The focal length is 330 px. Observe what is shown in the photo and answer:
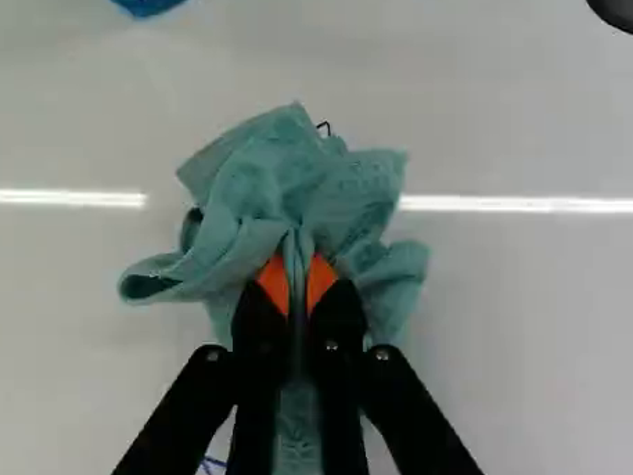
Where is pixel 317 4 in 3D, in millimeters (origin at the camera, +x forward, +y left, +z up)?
(291, -1, 216)

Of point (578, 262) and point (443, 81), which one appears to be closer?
point (578, 262)

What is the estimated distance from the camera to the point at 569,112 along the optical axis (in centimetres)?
27.1

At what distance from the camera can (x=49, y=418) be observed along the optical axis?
186 millimetres

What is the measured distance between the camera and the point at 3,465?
176 millimetres

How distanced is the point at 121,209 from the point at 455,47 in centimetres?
30.5

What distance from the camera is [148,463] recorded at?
90 mm

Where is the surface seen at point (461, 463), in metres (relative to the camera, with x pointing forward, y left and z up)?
(0.094, -0.039, -0.060)

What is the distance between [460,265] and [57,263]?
0.272 metres

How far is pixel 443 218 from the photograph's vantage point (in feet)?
0.785

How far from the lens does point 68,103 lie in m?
0.247

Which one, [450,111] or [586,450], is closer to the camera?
[586,450]

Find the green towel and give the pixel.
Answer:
(305, 182)

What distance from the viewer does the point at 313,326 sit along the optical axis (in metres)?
0.119

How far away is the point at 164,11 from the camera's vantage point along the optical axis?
0.918ft

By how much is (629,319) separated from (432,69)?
0.227 metres

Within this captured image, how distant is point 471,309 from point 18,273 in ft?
0.984

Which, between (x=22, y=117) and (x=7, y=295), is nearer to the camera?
(x=7, y=295)
